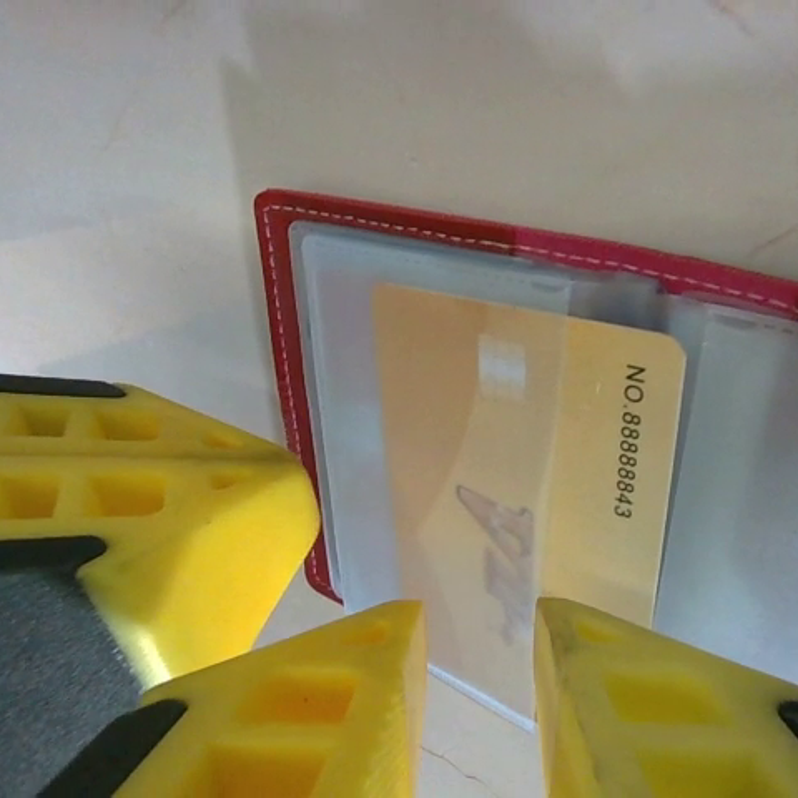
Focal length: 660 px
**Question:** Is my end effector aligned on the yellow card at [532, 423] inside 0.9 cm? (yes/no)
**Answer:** no

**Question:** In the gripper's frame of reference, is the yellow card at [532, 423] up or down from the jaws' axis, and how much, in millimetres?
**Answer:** Up 20 mm.

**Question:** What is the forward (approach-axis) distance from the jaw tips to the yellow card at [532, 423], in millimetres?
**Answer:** 26 mm.

